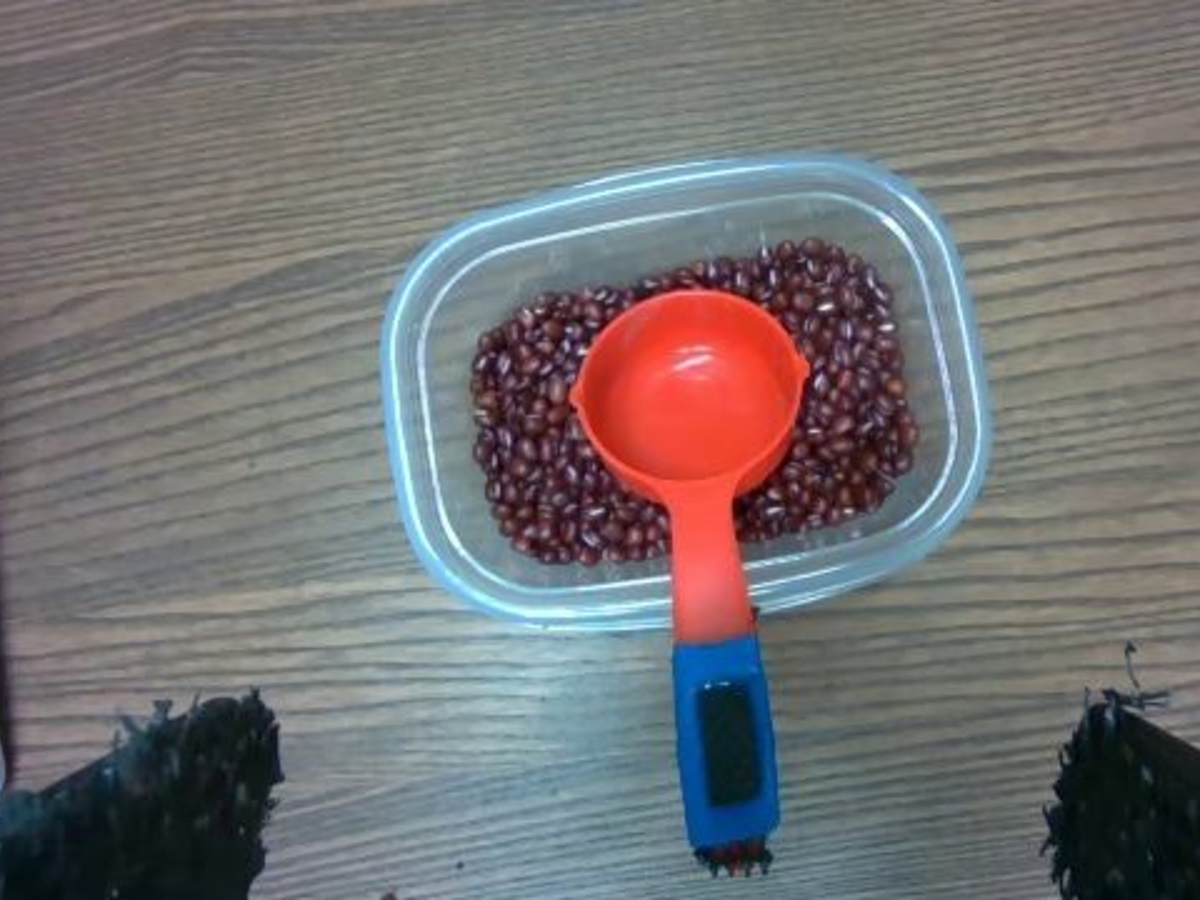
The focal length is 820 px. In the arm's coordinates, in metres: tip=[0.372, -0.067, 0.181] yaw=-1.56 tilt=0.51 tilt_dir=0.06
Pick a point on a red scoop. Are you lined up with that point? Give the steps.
Red scoop: pixel (686, 398)
Where the gripper would land: (693, 624)
Gap right in the image: about -0.003 m
Gap up in the image: about 0.063 m
Image right, in the arm's axes = (cos(yaw), sin(yaw)) = (cos(-1.56), sin(-1.56)) = (0.011, -1.000)
Image up, in the arm's axes = (-sin(yaw), cos(yaw)) = (1.000, 0.011)
Move = gap right * image right + gap up * image up = -0.003 * (0.011, -1.000) + 0.063 * (1.000, 0.011) = (0.063, 0.004) m
Goal = tip + move = (0.372, -0.067) + (0.063, 0.004) = (0.435, -0.063) m
Length of the move = sqrt(0.063^2 + 0.004^2) = 0.063 m
Lined up (within 0.02 m)? 0.063 >= 0.02, so no
